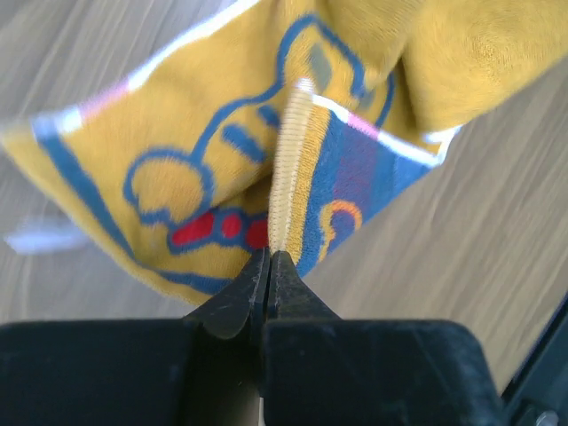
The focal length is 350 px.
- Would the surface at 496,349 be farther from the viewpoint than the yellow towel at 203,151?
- Yes.
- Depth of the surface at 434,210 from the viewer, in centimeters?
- 26.2 centimeters.
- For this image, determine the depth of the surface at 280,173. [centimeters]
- 15.6 centimeters.
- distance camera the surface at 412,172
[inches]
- 8.2 inches.
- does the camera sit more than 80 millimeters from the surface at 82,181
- Yes.
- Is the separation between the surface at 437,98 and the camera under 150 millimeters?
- No.
